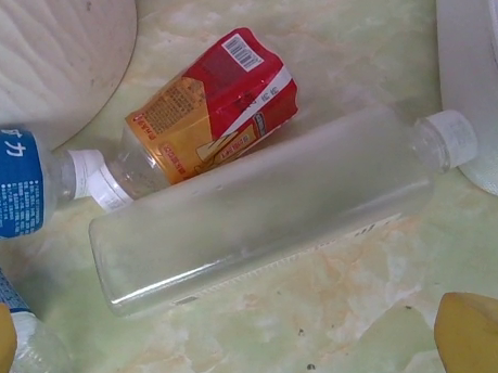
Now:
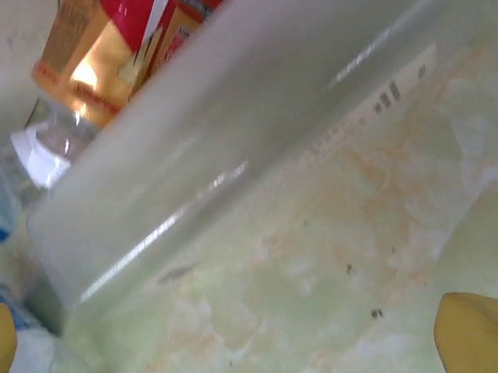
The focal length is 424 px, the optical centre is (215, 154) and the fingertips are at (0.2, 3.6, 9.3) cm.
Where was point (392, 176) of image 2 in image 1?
[344, 277]
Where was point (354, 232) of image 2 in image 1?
[310, 308]
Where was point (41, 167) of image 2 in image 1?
[100, 187]
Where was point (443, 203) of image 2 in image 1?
[370, 304]
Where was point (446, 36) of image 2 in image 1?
[408, 210]
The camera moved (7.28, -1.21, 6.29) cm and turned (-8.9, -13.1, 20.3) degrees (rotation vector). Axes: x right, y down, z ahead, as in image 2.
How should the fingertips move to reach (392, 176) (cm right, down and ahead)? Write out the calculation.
Same point in image 1: (344, 277)
Lens distortion: small
With the camera's turn undone = (344, 277) rotated by (8.9, 13.1, -20.3) degrees = (481, 145)
Parallax in x = 481 - 392 = 89 px
Pixels from centre = 481 - 215 = 266 px
Depth = (focal length × move right - pixels from centre × move ahead) / parallax = (424 × 7.28 - 266 × 6.29) / 89 = (3086.72 - 1673.14) / 89 = 1413.58 / 89 = 15.9 cm
Right of the camera = (x - centre x) × depth / focal length = (392 - 215) × 15.9 / 424 = 6.6 cm
Down from the camera = (y - centre y) × depth / focal length = (176 - 154) × 15.9 / 424 = 0.8 cm
From the fingertips = (right, down, depth) - fingertips = (6.6, 0.8, 15.9) - (0.2, 3.6, 9.3) = (6.4, -2.8, 6.6) cm
Would the fingertips close on that exact spot? no
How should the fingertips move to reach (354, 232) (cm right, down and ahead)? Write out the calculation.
Same point in image 1: (310, 308)
Lens distortion: small
With the camera's turn undone = (310, 308) rotated by (8.9, 13.1, -20.3) degrees = (452, 187)
Parallax in x = 452 - 354 = 98 px
Pixels from centre = 452 - 215 = 237 px
Depth = (focal length × move right - pixels from centre × move ahead) / parallax = (424 × 7.28 - 237 × 6.29) / 98 = (3086.72 - 1490.73) / 98 = 1595.99 / 98 = 16.3 cm
Right of the camera = (x - centre x) × depth / focal length = (354 - 215) × 16.3 / 424 = 5.3 cm
Down from the camera = (y - centre y) × depth / focal length = (232 - 154) × 16.3 / 424 = 3.0 cm
From the fingertips = (right, down, depth) - fingertips = (5.3, 3.0, 16.3) - (0.2, 3.6, 9.3) = (5.1, -0.6, 7.0) cm
Would the fingertips close on that exact spot? no
